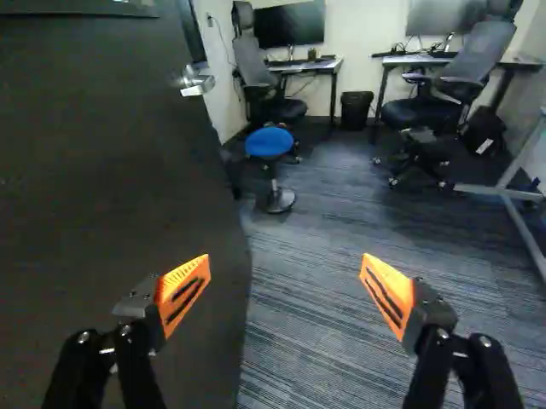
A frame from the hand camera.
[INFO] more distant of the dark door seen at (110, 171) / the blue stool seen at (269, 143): blue stool
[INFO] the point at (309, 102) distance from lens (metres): 2.76
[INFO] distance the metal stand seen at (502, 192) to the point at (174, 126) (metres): 1.99
